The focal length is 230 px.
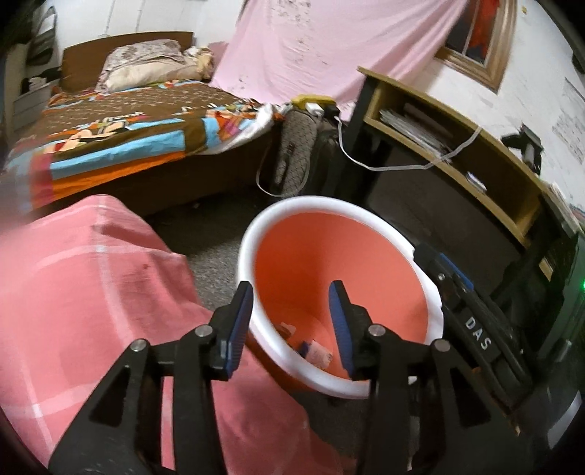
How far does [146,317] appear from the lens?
12.0 cm

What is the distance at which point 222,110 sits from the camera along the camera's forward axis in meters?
0.794

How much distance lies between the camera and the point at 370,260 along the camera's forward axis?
0.355 m

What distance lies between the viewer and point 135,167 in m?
0.466

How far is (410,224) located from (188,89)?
153.8cm

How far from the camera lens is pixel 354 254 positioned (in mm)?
364

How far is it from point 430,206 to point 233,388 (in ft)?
3.163

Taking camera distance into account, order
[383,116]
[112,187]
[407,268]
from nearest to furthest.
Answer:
[407,268] < [112,187] < [383,116]

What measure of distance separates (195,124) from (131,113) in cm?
49.8

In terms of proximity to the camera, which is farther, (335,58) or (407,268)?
(335,58)

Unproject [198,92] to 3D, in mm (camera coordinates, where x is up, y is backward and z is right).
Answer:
(863, -1102, -552)

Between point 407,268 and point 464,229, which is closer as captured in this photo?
point 407,268

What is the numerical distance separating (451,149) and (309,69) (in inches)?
34.16

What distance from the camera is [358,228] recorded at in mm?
348

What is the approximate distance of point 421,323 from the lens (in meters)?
0.249

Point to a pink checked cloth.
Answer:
(84,303)

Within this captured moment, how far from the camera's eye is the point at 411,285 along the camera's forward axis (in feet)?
0.988

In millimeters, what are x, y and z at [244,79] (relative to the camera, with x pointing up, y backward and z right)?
(1034, -1231, -293)
